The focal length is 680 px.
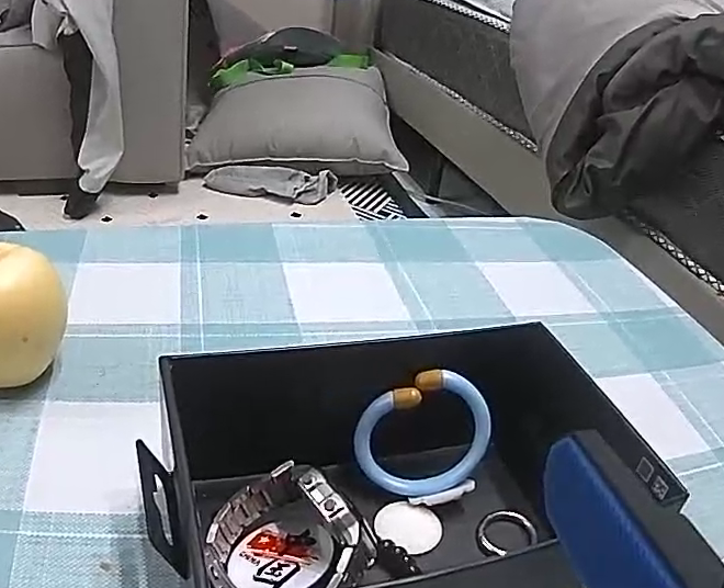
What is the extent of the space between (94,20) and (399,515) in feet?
3.65

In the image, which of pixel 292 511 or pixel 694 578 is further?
pixel 292 511

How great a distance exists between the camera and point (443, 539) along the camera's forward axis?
282 mm

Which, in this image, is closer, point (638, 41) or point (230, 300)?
point (230, 300)

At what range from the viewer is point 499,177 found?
123.9 centimetres

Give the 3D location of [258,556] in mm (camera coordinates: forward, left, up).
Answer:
(248, 38, -103)

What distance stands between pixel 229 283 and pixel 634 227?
656mm

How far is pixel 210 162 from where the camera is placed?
4.764ft

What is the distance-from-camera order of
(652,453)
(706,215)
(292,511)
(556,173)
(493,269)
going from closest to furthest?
(652,453)
(292,511)
(493,269)
(706,215)
(556,173)

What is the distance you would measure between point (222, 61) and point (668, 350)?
1.57m

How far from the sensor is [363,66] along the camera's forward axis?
168.0 centimetres

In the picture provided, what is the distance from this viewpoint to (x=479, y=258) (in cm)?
52.3

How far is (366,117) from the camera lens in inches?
59.48

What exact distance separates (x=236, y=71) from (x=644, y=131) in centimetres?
114.9

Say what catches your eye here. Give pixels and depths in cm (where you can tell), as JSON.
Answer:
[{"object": "silver wristwatch", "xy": [330, 499], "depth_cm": 23.5}, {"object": "white round disc", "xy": [409, 530], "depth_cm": 28.0}, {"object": "silver ring", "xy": [508, 530]}]

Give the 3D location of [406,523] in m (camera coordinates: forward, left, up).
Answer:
(0.283, -0.021, -0.100)

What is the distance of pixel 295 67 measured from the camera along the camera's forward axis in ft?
5.29

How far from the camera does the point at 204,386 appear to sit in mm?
261
